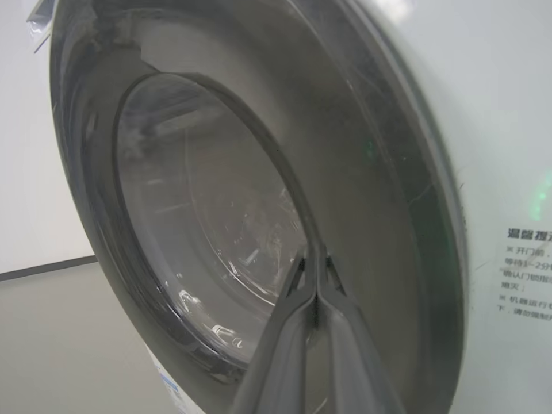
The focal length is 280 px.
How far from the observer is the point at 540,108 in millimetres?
108

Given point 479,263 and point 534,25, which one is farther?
point 479,263

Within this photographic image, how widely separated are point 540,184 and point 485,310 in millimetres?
77

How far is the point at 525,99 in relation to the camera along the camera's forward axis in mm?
110

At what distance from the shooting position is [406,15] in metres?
0.14

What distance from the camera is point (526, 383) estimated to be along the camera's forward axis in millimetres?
139

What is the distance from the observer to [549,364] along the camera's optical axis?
12.8 cm

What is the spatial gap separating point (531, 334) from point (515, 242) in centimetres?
5.6

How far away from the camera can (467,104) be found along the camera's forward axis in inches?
5.04

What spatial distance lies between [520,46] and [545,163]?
50 mm

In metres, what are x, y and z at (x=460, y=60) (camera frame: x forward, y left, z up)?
(0.124, -0.084, 0.067)

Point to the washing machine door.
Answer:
(197, 195)

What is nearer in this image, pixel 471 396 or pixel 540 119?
pixel 540 119

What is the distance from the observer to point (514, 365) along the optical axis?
5.57 inches

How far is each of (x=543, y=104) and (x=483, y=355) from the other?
14.5cm

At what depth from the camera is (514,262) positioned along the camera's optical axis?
12.9 centimetres

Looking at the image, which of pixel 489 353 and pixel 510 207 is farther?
pixel 489 353

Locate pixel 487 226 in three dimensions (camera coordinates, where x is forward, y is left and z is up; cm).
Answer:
(13.4, -10.9, -0.9)
